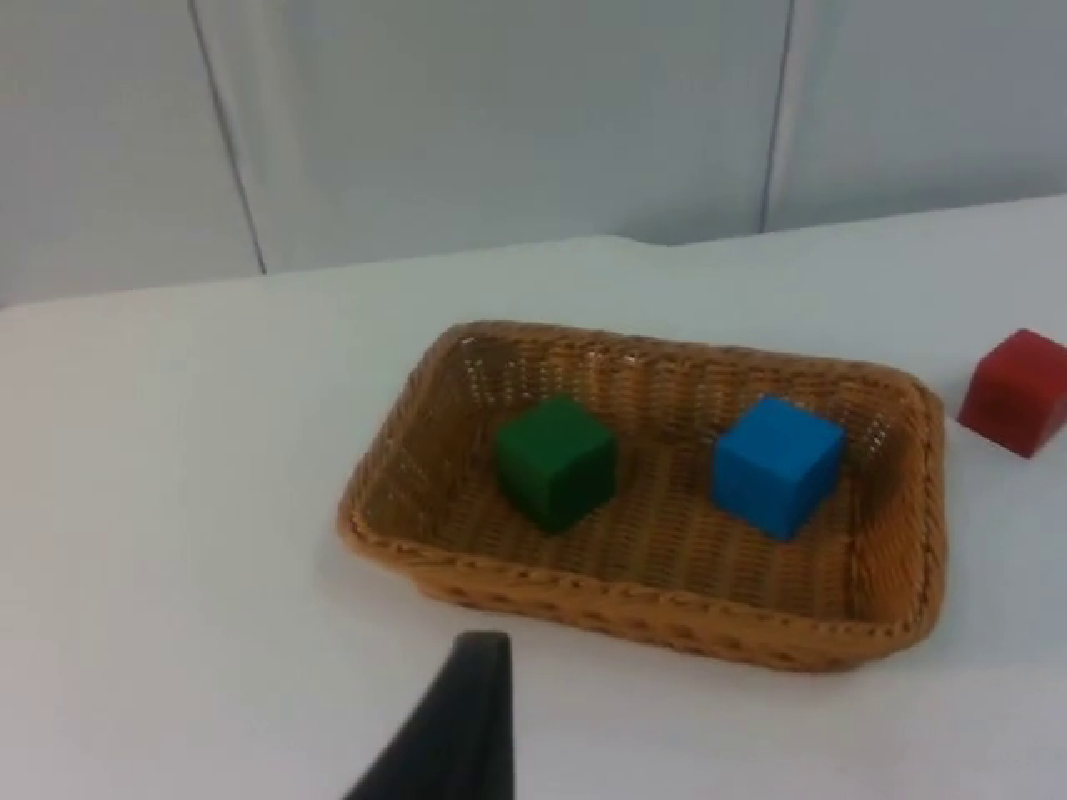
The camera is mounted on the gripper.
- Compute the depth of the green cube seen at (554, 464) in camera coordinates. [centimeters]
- 53.6 centimeters
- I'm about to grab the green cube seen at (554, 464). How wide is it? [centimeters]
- 6.9 centimeters
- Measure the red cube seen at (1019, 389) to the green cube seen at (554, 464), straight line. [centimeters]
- 27.5 centimeters
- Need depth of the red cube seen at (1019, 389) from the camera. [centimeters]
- 58.9 centimeters
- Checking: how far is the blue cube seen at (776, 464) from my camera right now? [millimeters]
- 528 millimeters
